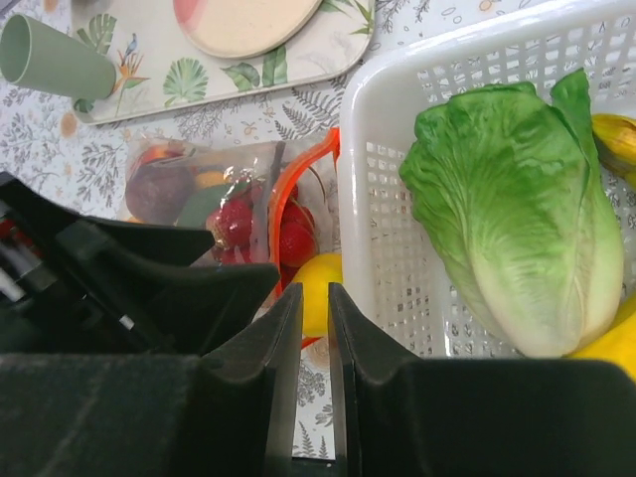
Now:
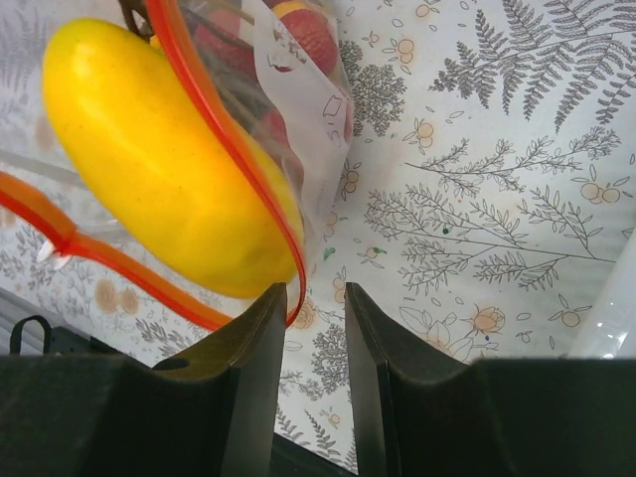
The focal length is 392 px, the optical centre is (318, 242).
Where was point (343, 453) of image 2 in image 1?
[300, 445]
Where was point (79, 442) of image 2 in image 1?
on the gripper
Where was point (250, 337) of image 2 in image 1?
on the gripper
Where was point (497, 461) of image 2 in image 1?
on the gripper
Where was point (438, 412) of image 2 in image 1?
on the gripper
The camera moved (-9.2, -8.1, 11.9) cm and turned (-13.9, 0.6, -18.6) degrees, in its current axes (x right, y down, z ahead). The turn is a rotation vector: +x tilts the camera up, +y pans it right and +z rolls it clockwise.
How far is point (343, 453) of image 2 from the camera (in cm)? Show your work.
Match in image 1: (300, 445)
Lens distortion: small
Corrected for the turn = (300, 445) rotated by (13.9, -0.6, 18.6) degrees = (254, 322)
Shift in y = 322 - 453 = -131 px
Pixels from centre = 322 - 242 = 80 px
Depth = (focal length * move down - pixels from centre * move ahead) / shift = (392 * (-8.1) - 80 * 11.9) / (-131) = (-3175.2 - 952) / (-131) = -4127.2 / (-131) = 31.5 cm
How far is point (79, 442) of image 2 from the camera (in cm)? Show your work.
Match in image 1: it moves with the camera, so can't triangulate
Depth ~ 3.0 cm
